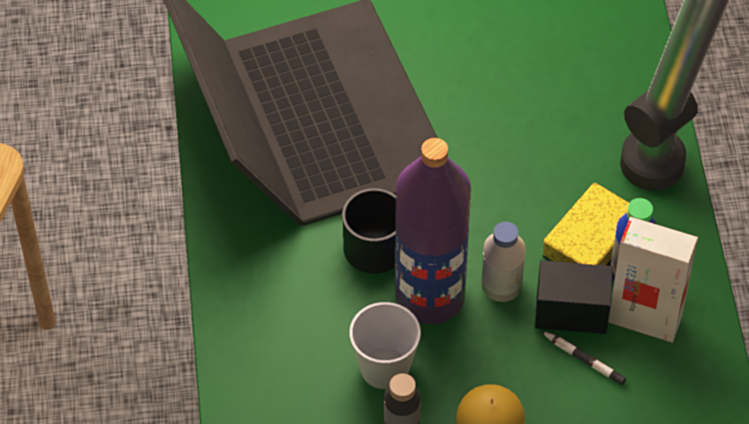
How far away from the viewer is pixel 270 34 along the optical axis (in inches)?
123.48

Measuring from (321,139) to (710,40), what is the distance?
1.835 ft

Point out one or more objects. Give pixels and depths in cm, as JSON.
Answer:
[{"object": "bottle", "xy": [503, 263], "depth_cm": 284.0}]

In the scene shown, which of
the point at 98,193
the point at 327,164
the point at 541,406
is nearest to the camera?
the point at 541,406

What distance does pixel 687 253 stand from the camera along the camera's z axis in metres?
2.732

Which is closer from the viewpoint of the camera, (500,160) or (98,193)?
(500,160)

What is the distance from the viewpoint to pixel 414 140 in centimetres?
303.5

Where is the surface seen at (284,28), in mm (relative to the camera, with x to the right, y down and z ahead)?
(-121, -248, 3141)

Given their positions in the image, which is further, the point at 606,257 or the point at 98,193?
the point at 98,193

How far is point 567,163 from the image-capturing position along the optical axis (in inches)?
119.24

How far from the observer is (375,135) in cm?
304.0

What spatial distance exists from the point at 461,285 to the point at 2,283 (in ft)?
4.205

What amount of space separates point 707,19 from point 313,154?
0.588 metres

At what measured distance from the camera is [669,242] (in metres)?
2.741

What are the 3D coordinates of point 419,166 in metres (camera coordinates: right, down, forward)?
(0.052, -0.052, 2.680)

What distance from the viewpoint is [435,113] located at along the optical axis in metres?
3.075

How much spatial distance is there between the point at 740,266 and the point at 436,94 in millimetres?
1018

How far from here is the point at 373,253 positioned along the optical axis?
2.896 metres
